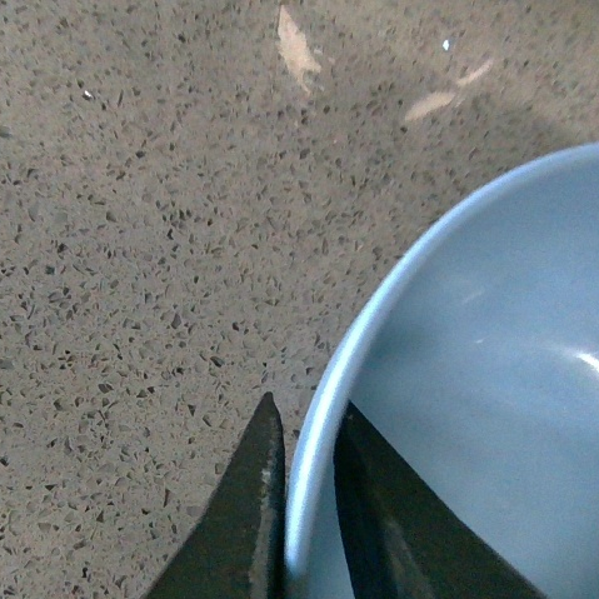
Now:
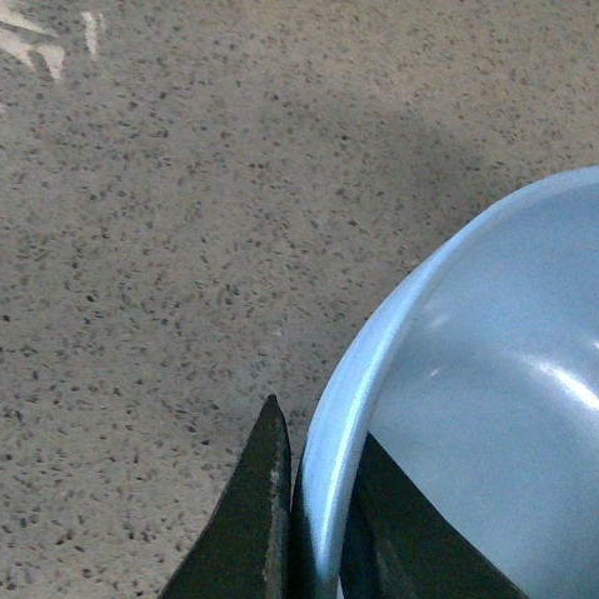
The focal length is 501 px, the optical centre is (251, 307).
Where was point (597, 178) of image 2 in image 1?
moved
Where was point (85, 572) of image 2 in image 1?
out of view
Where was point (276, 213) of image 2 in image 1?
out of view
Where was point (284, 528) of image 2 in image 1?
on the gripper
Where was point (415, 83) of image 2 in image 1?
out of view
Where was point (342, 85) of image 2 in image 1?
out of view
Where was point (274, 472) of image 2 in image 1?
on the gripper
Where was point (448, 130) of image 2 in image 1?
out of view
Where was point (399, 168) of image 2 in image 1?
out of view
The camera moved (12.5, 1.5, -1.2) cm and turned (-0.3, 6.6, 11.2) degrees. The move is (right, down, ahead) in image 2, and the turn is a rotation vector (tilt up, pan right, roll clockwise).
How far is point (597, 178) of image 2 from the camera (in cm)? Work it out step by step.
Match in image 1: it moved, so can't triangulate
Depth ≈ 8.1 cm
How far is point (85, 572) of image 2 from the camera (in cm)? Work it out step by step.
Match in image 1: out of view, so can't triangulate
Depth ≈ 14.1 cm
